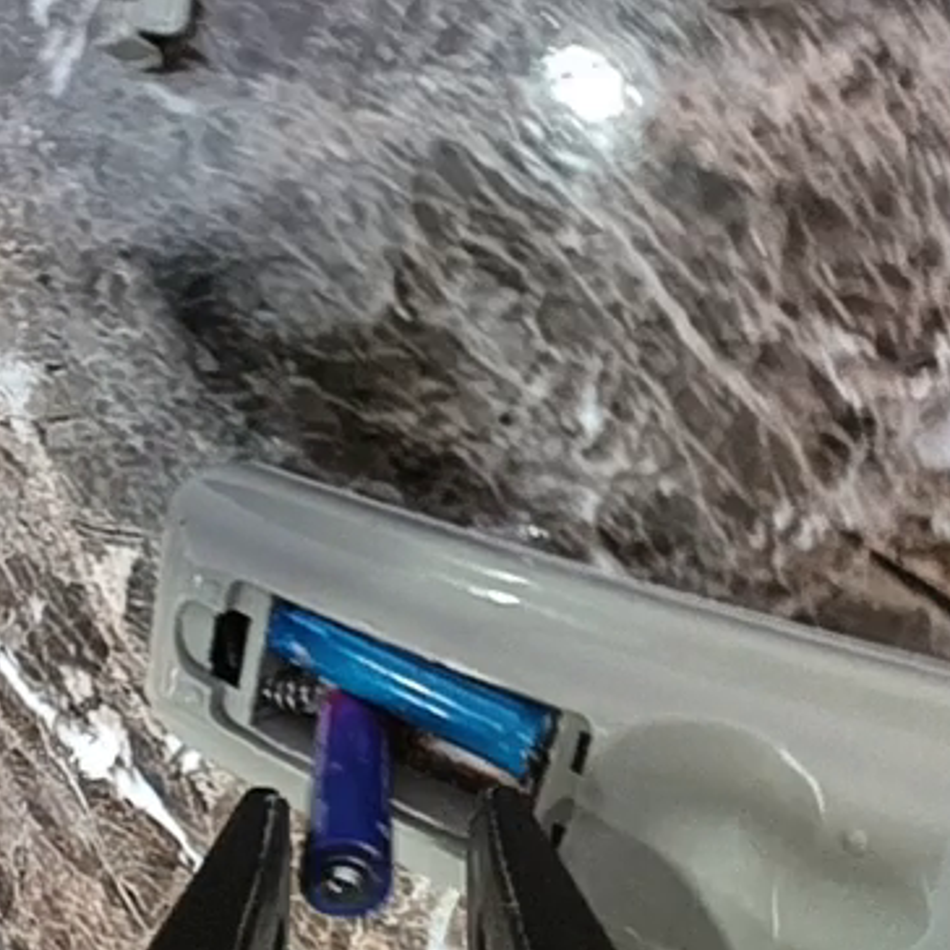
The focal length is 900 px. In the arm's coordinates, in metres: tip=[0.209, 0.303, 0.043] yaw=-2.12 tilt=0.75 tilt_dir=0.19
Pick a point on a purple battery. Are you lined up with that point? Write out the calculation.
Purple battery: at (343, 865)
Spot straight below the gripper: (382, 826)
Gap right in the picture ~ -0.001 m
Gap up in the picture ~ -0.003 m
Picture right, in the arm's axes = (cos(yaw), sin(yaw)) = (cos(-2.12), sin(-2.12)) = (-0.522, -0.853)
Picture up, in the arm's axes = (-sin(yaw), cos(yaw)) = (0.853, -0.522)
Move = gap right * picture right + gap up * picture up = -0.001 * (-0.522, -0.853) + (-0.003) * (0.853, -0.522) = (-0.002, 0.002) m
Target = tip + move = (0.209, 0.303) + (-0.002, 0.002) = (0.207, 0.305) m
Length of the move = sqrt((-0.002)**2 + 0.002**2) = 0.003 m
Lined up (within 0.02 m)? 0.003 < 0.02, so yes
